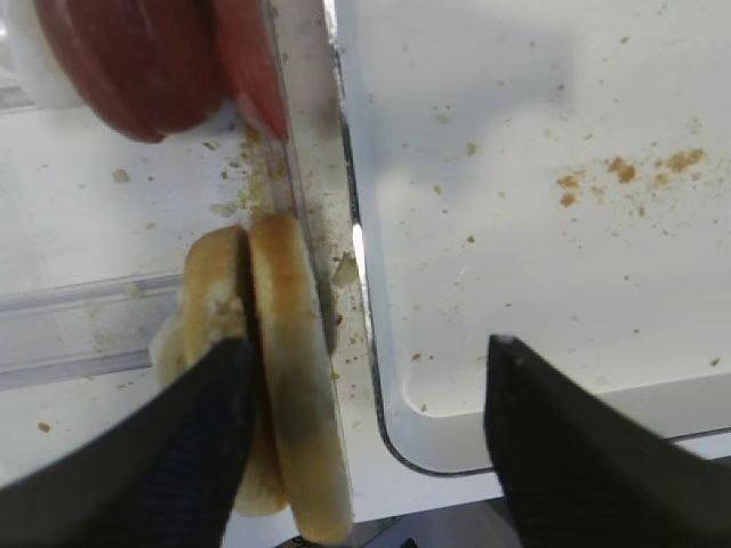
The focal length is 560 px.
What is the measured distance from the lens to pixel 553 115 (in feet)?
0.668

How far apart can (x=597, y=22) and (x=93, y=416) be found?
242 millimetres

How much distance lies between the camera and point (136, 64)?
0.139 metres

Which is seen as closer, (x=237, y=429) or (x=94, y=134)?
(x=237, y=429)

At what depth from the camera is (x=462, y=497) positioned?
261mm

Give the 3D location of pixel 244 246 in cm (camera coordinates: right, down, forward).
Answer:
(-3.3, -0.1, 15.0)

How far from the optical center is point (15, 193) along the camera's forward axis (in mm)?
198

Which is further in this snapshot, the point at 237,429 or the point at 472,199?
the point at 472,199

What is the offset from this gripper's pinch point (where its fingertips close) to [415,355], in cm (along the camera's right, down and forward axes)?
(1.9, 1.6, 10.9)

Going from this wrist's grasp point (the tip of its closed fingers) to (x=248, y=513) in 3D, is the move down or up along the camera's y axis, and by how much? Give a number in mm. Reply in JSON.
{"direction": "down", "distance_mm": 41}

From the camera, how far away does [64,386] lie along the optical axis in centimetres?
22.3

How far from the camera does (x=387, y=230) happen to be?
0.696 feet

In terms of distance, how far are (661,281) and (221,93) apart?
18.5cm

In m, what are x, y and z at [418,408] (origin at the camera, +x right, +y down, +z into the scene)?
(0.022, 0.068, 0.238)

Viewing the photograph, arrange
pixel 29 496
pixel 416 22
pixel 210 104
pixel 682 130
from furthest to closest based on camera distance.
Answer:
pixel 682 130 > pixel 416 22 > pixel 210 104 > pixel 29 496

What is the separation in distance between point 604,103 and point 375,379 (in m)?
0.134

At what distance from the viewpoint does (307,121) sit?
19.9cm

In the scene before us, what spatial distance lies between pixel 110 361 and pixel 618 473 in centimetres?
20.3

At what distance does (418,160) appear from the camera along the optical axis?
8.05 inches

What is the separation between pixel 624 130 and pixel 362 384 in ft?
0.467

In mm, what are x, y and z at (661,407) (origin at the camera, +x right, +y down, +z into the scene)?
(125, 68, 240)

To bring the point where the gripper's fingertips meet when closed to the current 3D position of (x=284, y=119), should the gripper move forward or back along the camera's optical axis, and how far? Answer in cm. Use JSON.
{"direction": "forward", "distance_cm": 3.2}

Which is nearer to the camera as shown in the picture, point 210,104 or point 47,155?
point 210,104

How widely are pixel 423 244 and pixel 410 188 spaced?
0.023 meters

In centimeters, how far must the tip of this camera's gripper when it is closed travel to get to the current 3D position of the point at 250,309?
3.9

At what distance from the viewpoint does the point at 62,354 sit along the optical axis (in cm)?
21.9

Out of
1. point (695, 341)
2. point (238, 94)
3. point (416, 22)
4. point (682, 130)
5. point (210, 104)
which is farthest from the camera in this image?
point (695, 341)
